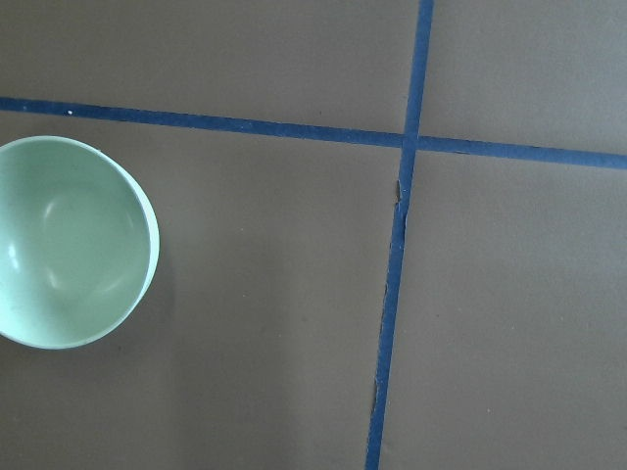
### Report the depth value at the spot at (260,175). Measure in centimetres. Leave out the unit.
33.1

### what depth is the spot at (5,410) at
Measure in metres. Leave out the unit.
0.352

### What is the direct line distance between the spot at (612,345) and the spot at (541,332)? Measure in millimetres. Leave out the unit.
53

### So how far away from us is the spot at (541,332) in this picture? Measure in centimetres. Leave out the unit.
33.0

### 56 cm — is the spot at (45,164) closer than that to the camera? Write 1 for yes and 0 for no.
1

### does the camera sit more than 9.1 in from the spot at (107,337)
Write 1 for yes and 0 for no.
1

